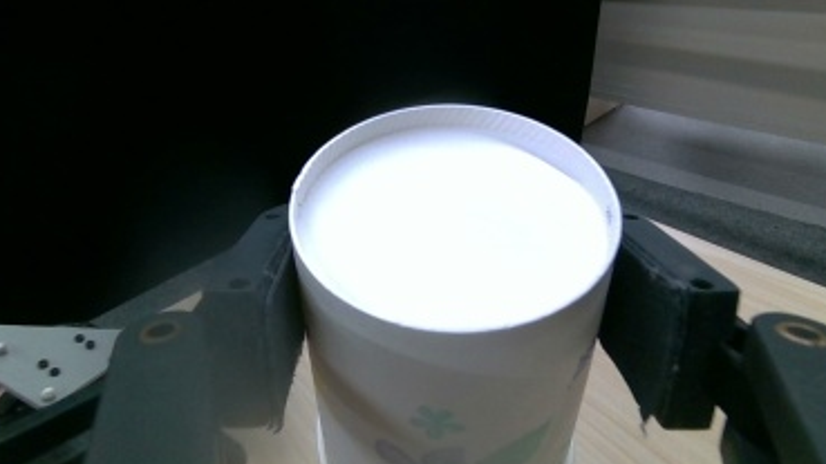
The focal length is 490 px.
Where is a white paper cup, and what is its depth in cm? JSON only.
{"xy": [453, 211], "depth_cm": 8.5}
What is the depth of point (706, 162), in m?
1.80
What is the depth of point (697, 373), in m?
0.07
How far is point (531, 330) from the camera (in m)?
0.07
